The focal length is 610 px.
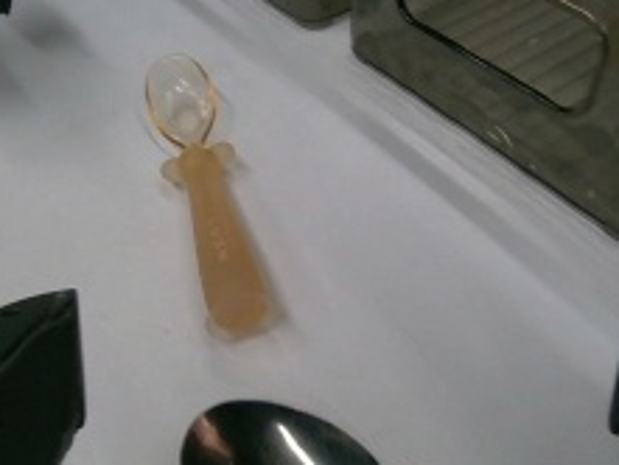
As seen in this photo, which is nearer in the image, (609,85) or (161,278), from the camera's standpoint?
(609,85)

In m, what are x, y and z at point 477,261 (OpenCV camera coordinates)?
(0.053, 0.009, 0.193)

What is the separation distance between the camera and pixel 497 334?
0.176 meters

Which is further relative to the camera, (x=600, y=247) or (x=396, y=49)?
(x=396, y=49)

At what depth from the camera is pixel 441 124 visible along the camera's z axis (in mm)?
236

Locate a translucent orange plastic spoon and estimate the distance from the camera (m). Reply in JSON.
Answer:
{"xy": [214, 217], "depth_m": 0.196}

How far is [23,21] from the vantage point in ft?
1.032

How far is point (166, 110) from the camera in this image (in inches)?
10.05

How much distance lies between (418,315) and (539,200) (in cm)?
6.3

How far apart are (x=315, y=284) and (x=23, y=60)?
19.6 centimetres

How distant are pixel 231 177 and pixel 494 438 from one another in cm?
12.7

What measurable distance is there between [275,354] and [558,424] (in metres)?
0.078

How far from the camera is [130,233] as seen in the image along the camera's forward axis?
21.1cm

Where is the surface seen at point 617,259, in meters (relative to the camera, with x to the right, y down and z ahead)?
(0.095, 0.008, 0.191)

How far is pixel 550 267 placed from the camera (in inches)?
7.48

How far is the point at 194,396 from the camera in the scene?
16.8cm

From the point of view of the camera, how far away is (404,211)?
209 millimetres

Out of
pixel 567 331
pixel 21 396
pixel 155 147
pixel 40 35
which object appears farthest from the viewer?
pixel 40 35
